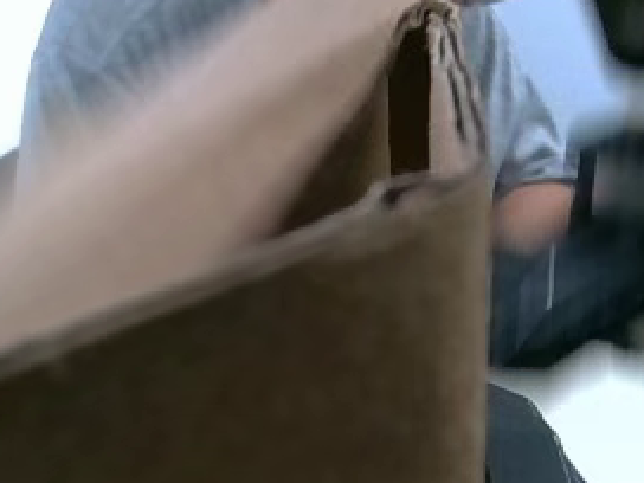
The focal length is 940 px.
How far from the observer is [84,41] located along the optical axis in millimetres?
867

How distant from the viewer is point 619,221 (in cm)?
22.7

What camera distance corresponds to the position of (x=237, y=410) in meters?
0.052

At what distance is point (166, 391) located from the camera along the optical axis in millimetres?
51

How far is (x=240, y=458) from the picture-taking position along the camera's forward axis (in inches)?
2.07

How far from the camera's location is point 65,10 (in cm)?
88.3

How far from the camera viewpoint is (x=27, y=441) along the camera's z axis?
1.97 inches

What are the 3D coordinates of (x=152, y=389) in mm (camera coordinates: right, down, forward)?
(-9, 8, 51)

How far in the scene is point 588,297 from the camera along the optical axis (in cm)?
20.4

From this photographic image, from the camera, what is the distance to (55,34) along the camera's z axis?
0.883m
